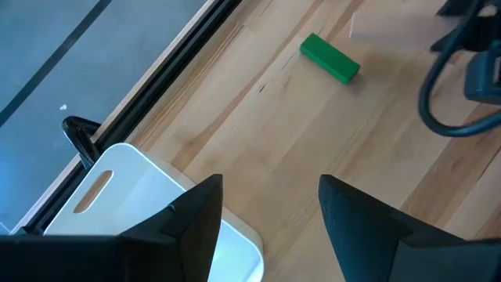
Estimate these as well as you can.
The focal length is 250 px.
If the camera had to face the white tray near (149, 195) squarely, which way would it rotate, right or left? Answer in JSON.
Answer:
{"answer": "left"}
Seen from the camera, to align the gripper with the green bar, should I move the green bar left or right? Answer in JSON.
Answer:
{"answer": "left"}
